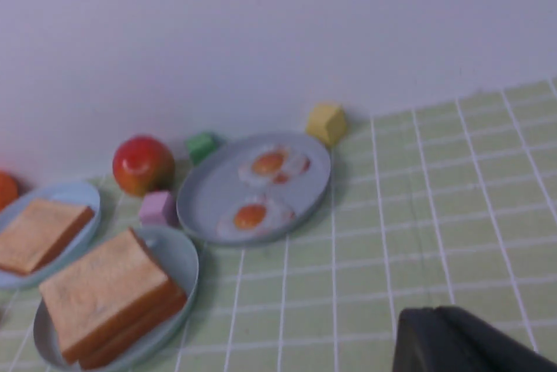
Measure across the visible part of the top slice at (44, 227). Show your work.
Real size ≈ 11.9 cm
Edge pixels: (2, 269), (69, 204)
Apparent size = √((69 − 2)² + (269 − 204)²) = 93 px
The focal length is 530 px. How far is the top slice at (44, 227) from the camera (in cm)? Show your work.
Distance from the camera = focal length × real size ÷ apparent size = 530 × 11.9 ÷ 93 = 67.8 cm
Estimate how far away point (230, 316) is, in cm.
50.7
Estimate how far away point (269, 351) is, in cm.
46.2
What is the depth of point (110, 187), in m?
0.751
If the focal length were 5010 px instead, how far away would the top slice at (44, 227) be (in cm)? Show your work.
Distance from the camera = focal length × real size ÷ apparent size = 5010 × 11.9 ÷ 93 = 641.1 cm
